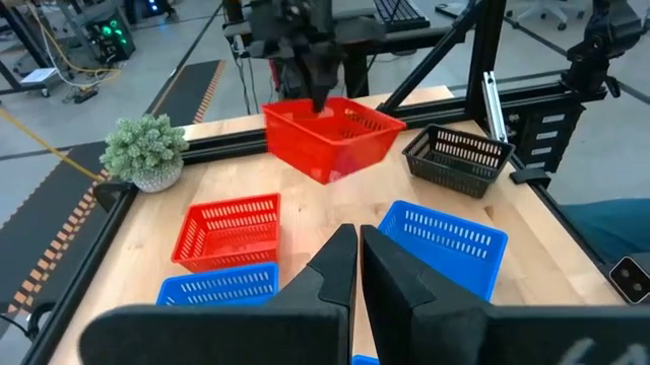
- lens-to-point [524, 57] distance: 281 cm.
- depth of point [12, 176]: 245 cm.
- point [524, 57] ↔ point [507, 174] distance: 285 cm.
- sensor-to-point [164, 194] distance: 65 cm.
